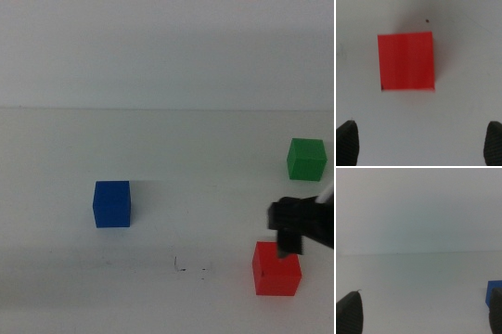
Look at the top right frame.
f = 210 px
<question>Before the grasp: does the red cube @ <406, 61> fit within a 3 centimeters grip aperture? Write 1 for yes and 0 for no.</question>
<answer>0</answer>
<question>The red cube @ <406, 61> — depth?</question>
<answer>approx. 18.4 centimeters</answer>
